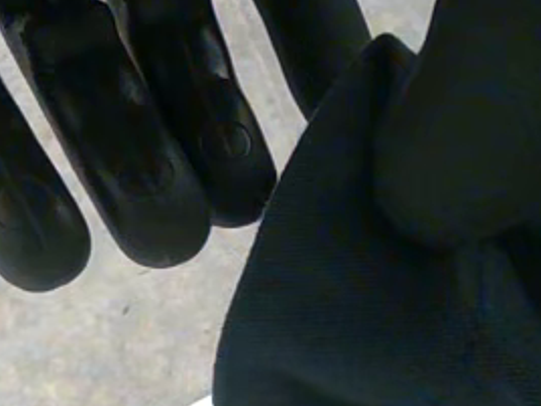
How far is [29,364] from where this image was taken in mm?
639

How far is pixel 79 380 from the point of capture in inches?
25.59

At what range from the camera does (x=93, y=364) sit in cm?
65.3

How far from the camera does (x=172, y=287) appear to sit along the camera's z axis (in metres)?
0.668

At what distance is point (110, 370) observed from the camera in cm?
65.6

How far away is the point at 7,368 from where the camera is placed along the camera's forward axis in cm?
63.3
